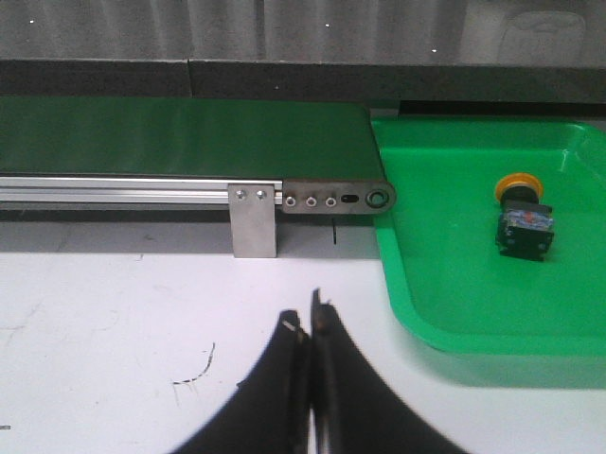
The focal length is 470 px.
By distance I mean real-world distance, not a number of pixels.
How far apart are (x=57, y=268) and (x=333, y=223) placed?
0.220m

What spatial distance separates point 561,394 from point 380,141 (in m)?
0.317

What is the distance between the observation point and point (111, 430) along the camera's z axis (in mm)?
250

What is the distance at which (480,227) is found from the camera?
40.3 cm

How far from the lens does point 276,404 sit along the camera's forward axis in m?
0.073

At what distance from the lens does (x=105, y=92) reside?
1.609ft

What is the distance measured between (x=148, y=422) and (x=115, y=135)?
22.8 cm

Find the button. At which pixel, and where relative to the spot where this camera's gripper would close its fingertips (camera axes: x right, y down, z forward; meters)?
(524, 218), offset (0.168, -0.030, 0.242)

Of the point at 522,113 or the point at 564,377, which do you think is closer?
the point at 564,377

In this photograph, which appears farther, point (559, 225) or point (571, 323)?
point (559, 225)

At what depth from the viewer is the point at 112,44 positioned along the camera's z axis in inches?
20.42

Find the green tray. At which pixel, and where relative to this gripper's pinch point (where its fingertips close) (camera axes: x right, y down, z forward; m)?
[454, 312], offset (0.103, 0.034, 0.205)

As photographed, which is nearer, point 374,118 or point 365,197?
point 365,197

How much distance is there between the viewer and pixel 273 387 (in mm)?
78

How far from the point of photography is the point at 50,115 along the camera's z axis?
0.408m

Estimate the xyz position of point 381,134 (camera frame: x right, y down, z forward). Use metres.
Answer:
(0.090, -0.090, 0.516)

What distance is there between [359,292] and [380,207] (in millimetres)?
63

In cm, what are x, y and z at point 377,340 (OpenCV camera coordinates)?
(5.0, 8.0, 30.0)

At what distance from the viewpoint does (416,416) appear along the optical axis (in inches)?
2.73
